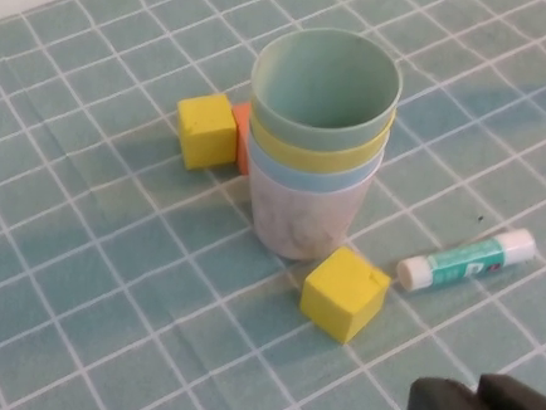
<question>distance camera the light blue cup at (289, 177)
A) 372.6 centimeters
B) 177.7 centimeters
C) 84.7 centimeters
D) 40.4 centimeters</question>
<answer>D</answer>
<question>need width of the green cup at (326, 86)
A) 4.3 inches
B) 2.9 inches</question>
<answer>B</answer>
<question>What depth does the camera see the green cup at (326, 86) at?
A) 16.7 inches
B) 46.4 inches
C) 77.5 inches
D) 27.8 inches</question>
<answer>A</answer>
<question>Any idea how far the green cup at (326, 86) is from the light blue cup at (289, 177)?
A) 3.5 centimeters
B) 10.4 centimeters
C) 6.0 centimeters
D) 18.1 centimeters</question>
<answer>C</answer>
